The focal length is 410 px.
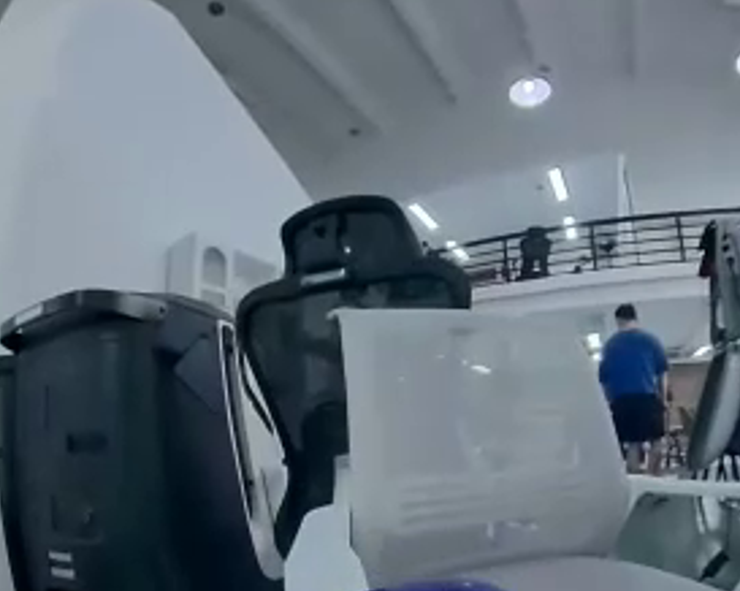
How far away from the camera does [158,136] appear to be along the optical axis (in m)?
2.591

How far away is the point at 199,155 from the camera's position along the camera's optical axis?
2.857 meters

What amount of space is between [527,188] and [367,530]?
649.4cm

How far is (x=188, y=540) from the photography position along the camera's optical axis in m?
0.808

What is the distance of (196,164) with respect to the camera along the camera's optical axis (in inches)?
111.13

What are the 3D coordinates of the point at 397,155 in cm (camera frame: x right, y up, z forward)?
(37.3, 215.3, 660.1)

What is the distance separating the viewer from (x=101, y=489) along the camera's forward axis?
0.754 m

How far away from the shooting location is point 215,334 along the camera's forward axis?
3.553 ft

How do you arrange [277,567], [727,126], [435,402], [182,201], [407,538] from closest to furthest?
1. [407,538]
2. [435,402]
3. [277,567]
4. [182,201]
5. [727,126]

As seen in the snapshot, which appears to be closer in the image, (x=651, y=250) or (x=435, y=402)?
(x=435, y=402)

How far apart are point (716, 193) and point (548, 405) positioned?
6.170 meters

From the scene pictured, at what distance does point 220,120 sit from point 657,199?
538.8cm

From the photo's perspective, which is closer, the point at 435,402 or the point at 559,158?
the point at 435,402

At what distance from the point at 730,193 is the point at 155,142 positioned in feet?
20.900

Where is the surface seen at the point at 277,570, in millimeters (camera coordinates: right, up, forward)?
(-296, -750, 992)

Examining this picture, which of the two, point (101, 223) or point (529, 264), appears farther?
point (529, 264)

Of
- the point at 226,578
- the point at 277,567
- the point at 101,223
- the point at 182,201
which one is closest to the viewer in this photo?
the point at 226,578

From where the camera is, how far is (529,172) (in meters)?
5.926

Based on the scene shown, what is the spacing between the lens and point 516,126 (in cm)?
587.9

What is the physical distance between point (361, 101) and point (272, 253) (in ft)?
12.494

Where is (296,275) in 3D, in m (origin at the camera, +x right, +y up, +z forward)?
(-0.144, 0.042, 0.851)

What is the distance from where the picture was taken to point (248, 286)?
272.3 cm

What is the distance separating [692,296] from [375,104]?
5108 millimetres
